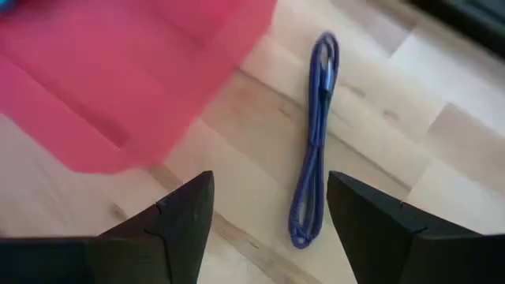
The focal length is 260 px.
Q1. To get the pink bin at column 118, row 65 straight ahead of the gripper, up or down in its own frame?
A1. Up.

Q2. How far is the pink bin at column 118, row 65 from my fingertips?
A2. 17.2 cm.

